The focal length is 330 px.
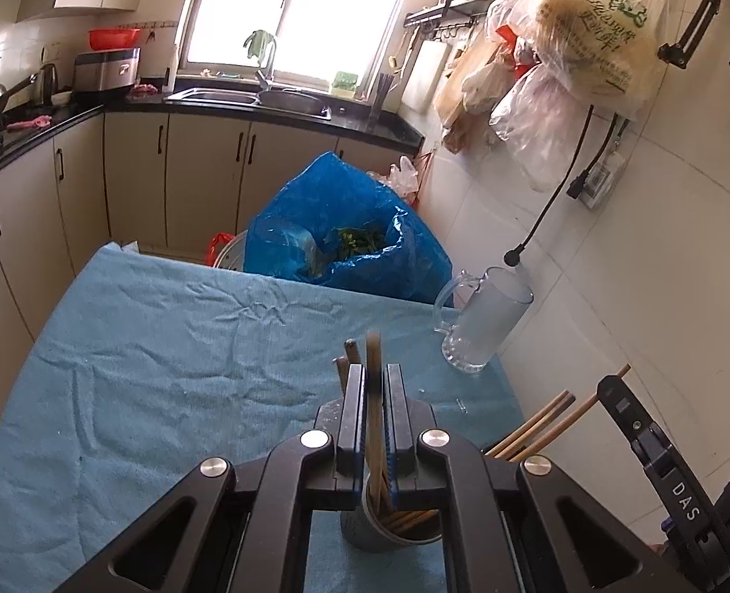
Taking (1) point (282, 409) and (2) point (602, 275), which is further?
(2) point (602, 275)

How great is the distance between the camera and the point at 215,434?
0.296m

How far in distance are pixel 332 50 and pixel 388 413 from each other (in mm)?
1953

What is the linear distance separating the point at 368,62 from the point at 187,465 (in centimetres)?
194.7

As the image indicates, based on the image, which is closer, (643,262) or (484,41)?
(643,262)

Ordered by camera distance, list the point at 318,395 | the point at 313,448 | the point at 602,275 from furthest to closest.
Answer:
1. the point at 602,275
2. the point at 318,395
3. the point at 313,448

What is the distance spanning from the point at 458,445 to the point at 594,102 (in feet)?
1.887

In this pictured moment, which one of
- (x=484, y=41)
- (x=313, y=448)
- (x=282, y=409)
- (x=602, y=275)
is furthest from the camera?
(x=484, y=41)

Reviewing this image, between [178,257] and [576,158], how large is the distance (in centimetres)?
164.2

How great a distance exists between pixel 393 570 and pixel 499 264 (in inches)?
26.07

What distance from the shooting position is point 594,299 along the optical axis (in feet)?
1.486

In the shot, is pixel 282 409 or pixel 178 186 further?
pixel 178 186

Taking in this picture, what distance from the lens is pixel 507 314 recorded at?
41.0cm

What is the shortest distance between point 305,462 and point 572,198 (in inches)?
24.42

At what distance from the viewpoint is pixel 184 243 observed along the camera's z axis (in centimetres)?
142.3

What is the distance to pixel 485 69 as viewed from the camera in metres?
0.656

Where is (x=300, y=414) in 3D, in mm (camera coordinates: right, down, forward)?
(-73, 133, 349)

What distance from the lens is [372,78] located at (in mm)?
1532

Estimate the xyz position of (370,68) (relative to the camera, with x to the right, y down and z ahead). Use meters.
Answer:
(0.020, -1.279, 1.519)

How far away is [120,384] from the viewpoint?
28.7 cm

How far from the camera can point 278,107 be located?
1222 mm

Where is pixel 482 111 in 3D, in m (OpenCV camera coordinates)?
(0.312, -0.494, 0.732)

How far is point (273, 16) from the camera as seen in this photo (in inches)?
49.46
